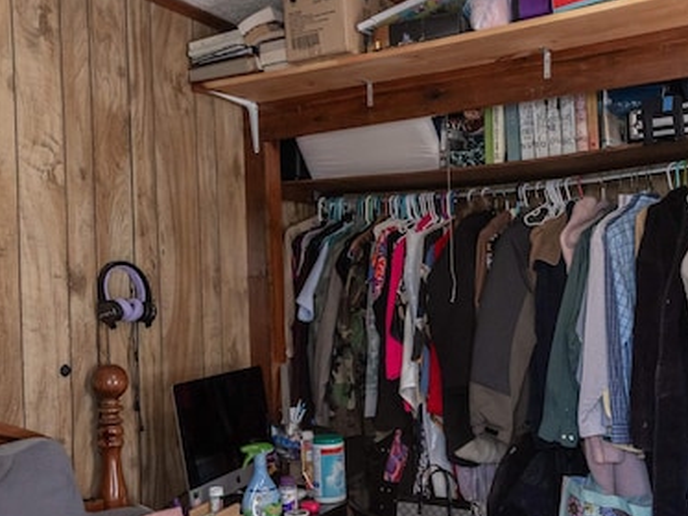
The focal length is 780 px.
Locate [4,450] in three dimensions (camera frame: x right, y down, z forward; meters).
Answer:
(-0.85, 0.48, 1.98)

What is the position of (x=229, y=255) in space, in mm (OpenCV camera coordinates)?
(-448, -9, 3095)

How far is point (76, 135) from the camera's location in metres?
2.50

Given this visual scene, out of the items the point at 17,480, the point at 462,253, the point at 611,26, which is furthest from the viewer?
the point at 462,253

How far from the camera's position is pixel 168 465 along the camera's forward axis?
277cm

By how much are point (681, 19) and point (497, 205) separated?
106cm

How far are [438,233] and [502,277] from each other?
385 millimetres

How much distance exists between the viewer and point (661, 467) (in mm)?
2207

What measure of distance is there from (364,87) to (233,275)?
0.90 meters

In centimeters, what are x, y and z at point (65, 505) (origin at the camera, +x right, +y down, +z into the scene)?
(-70, 63, 198)

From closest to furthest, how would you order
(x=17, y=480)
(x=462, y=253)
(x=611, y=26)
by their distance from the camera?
(x=17, y=480) < (x=611, y=26) < (x=462, y=253)

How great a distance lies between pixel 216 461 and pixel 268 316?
0.72 metres

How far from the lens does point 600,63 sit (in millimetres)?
2391

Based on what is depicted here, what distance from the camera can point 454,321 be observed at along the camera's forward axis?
270 cm

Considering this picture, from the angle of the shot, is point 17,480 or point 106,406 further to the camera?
point 106,406

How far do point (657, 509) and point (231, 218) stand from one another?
6.08ft

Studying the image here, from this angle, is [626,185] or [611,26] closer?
[611,26]

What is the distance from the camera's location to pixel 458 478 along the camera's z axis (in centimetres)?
289

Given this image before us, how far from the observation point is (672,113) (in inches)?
94.1

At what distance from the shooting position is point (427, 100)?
2.71m

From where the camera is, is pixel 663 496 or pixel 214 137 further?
pixel 214 137

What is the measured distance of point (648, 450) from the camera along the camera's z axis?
89.6 inches

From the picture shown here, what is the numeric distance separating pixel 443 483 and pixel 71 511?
4.96 feet
